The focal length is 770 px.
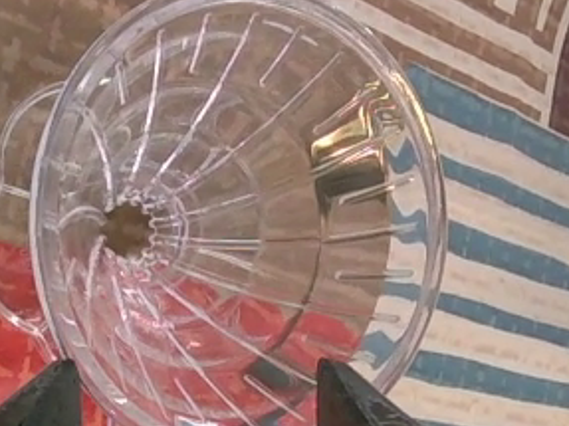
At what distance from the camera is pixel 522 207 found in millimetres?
338

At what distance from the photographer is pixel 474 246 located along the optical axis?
0.32 m

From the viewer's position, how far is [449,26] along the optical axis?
0.32m

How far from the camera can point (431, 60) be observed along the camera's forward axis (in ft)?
1.02

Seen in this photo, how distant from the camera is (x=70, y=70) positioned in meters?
0.23

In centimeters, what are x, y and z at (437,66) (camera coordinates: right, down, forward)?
(5.8, -5.6, 31.2)

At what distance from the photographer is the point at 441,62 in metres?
0.31

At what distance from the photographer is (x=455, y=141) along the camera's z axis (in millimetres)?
317

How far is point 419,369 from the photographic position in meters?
0.30

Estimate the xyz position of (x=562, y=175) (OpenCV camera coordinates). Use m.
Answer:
(0.121, -0.016, 0.354)

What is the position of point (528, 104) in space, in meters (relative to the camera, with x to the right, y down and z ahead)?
(0.102, -0.045, 0.342)

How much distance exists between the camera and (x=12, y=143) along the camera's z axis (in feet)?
0.72

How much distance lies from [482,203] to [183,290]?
0.14 metres
